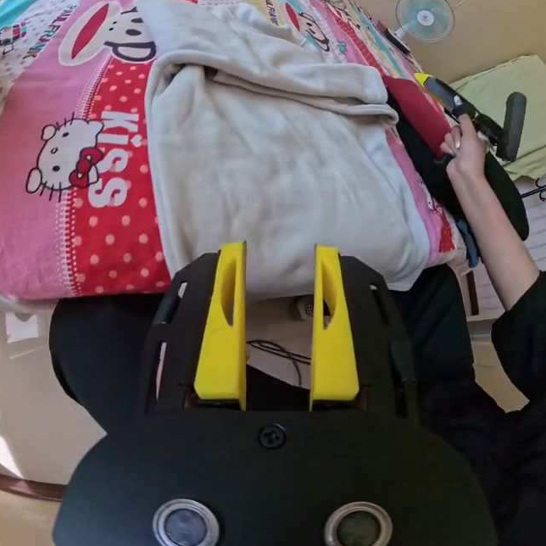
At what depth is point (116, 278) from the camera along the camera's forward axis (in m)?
0.252

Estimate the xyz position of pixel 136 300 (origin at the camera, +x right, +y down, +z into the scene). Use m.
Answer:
(-0.187, 0.041, 0.299)

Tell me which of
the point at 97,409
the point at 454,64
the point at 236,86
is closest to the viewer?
the point at 97,409

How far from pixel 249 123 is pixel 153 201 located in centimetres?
20.8

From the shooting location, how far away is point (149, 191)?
0.252 meters

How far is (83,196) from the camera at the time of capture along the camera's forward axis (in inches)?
8.35

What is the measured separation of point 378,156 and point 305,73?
0.275 metres

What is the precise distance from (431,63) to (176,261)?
316.2 cm

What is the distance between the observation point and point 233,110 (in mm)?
329

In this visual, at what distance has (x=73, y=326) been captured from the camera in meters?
0.246

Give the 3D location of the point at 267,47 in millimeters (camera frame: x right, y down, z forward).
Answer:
(-16, -439, 336)

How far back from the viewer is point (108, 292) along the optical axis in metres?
0.256

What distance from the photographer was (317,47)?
1.864ft

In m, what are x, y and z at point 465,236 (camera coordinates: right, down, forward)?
(0.807, -0.134, 0.798)

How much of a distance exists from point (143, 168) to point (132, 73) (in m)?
0.197

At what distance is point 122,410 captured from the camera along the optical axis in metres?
0.227

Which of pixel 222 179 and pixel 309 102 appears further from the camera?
pixel 309 102

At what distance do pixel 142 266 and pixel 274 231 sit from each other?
0.599ft

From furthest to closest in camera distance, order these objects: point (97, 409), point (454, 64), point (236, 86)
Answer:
point (454, 64) > point (236, 86) > point (97, 409)

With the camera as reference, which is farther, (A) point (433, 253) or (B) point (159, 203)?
(A) point (433, 253)

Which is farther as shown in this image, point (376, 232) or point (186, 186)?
point (376, 232)

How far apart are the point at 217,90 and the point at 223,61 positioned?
52 mm

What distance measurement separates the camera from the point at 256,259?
1.096 feet
